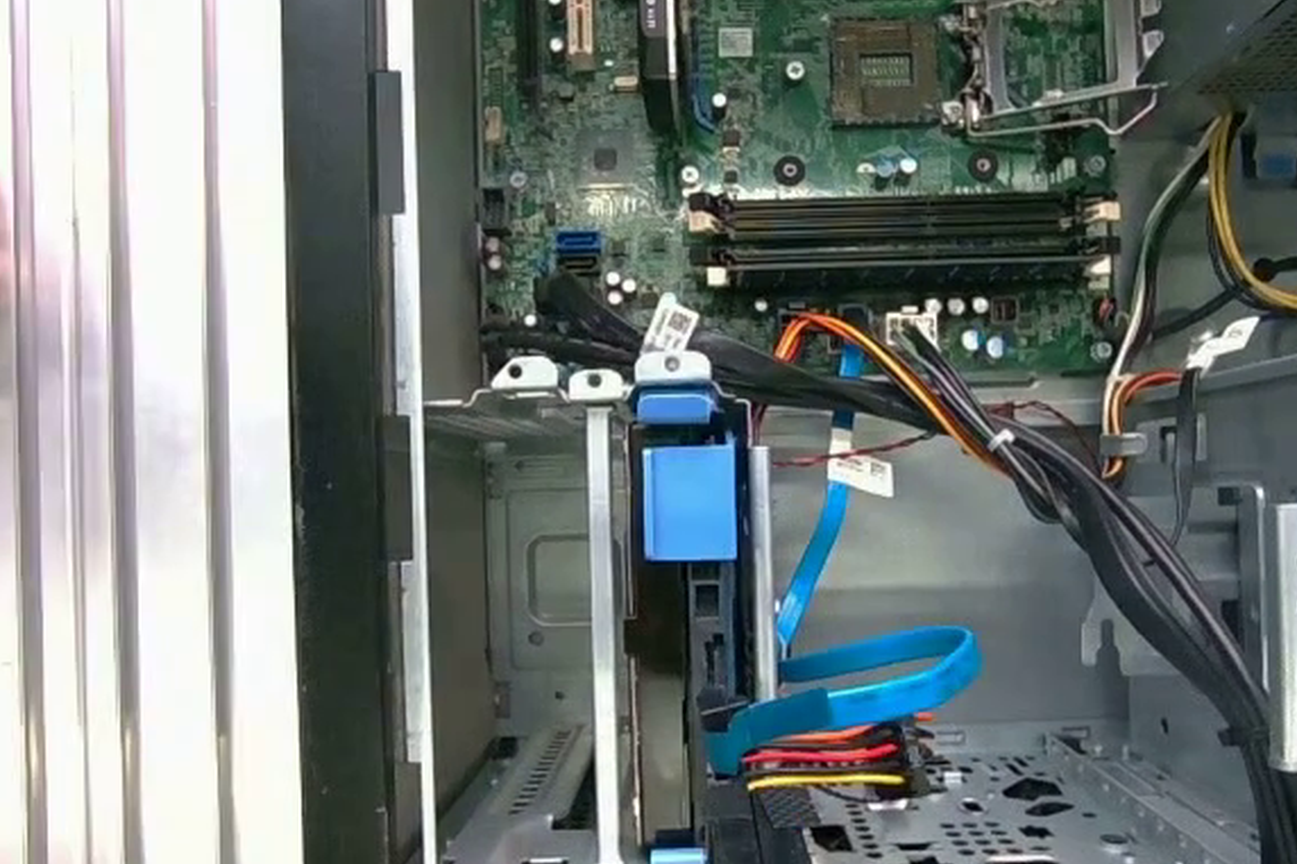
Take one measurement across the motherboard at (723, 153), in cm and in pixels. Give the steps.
True size ≈ 24.3 cm
Opposite edges: (484, 153), (1112, 153)
Size in the image = 1112 - 484 = 628 px
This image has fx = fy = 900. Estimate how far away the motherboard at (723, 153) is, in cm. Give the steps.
Distance from the camera = focal length · true size / size in the image = 900 · 24.3 / 628 = 34.8 cm
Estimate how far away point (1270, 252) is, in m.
0.355
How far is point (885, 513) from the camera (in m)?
0.365
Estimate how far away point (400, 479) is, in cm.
19.7
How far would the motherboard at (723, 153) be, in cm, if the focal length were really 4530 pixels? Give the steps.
Distance from the camera = focal length · true size / size in the image = 4530 · 24.3 / 628 = 175.3 cm
